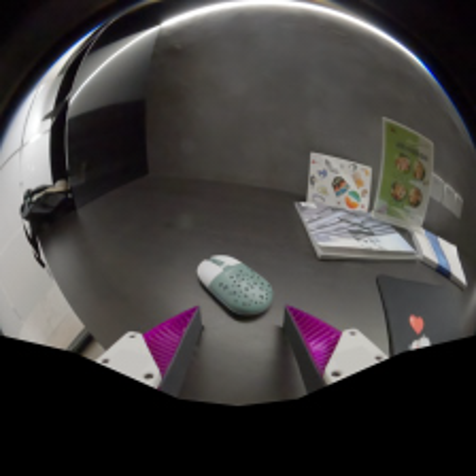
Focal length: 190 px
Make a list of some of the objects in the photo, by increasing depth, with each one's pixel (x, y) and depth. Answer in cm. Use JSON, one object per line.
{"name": "green and white computer mouse", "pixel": [228, 279], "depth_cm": 21.6}
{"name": "white book", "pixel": [332, 232], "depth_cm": 34.7}
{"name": "white illustrated card", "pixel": [334, 181], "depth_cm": 46.7}

